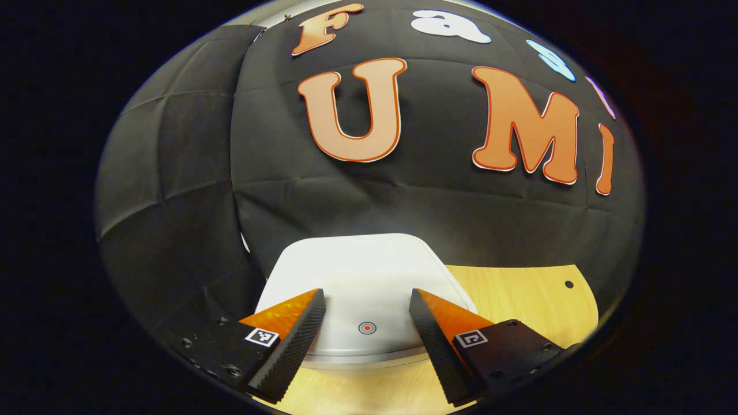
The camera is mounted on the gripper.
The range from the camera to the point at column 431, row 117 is 38.4 centimeters.
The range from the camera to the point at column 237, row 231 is 60.8 centimeters.
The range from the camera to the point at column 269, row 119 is 50.1 centimeters.
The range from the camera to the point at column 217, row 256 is 50.0 centimeters.
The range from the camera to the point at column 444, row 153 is 41.8 centimeters.
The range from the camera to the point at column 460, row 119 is 35.8 centimeters.
